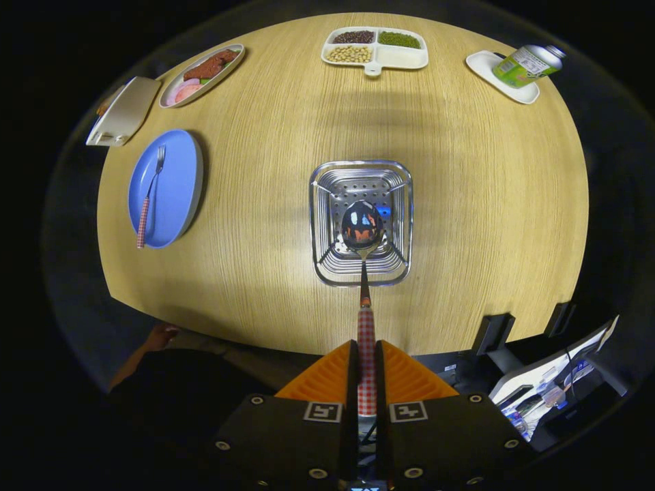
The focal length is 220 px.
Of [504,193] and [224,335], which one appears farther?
[224,335]

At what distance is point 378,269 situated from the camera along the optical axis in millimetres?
258

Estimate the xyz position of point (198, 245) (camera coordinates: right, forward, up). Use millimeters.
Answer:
(-197, 300, 3)

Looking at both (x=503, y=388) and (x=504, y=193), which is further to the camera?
(x=503, y=388)

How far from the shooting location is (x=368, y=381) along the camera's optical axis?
108 mm

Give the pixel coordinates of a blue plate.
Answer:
[179,176]

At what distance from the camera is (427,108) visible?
0.208m

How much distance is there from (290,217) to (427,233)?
16.3cm

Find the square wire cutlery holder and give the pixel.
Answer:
(334, 266)

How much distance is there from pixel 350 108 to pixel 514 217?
0.265 m

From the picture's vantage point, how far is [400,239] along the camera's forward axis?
24.7cm

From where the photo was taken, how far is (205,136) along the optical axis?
26.5cm

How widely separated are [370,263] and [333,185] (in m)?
0.112

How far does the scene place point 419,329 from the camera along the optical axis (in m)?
0.273

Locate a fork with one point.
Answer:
[147,201]

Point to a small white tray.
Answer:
(521, 94)

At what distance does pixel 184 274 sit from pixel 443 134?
44.4 cm

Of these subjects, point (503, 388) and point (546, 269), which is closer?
point (546, 269)

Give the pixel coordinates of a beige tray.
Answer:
[122,112]

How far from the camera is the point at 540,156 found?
184mm

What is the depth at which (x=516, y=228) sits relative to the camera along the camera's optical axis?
0.217 meters

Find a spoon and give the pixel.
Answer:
[362, 228]

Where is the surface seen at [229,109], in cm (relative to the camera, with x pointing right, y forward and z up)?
(-15.9, 25.1, 23.2)
